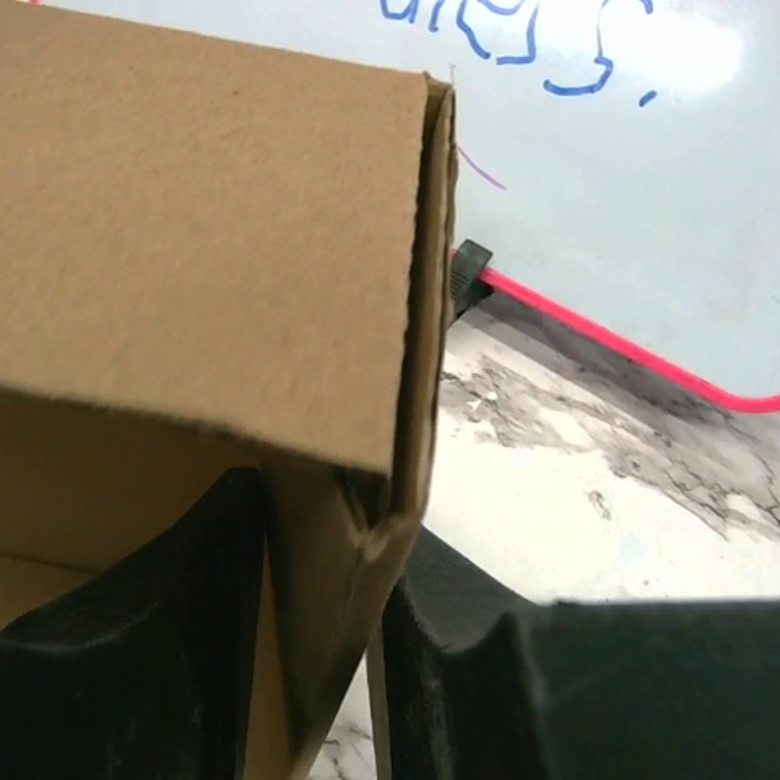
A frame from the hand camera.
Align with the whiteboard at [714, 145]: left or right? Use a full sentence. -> To bring the tool in line with the whiteboard, nudge it right.
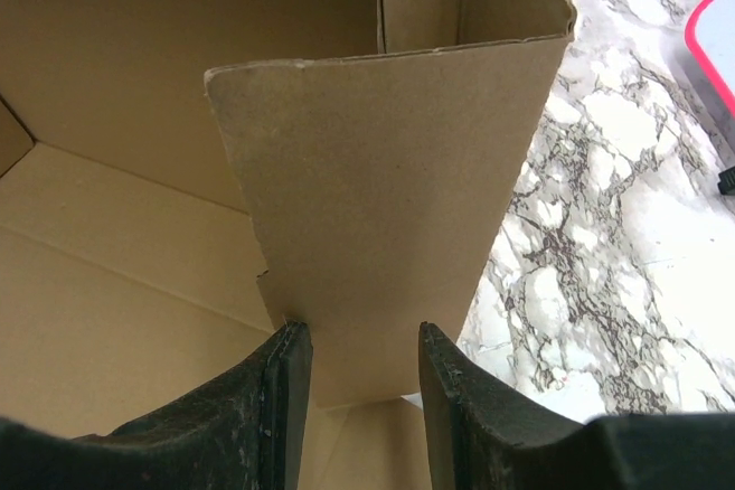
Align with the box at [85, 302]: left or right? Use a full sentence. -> To bring the tool in line with the box, nudge it left.
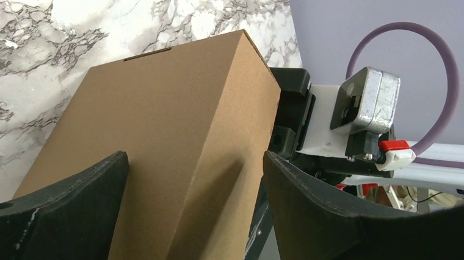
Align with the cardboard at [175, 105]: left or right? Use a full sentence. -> To bring the tool in line with the cardboard, nudge it left.
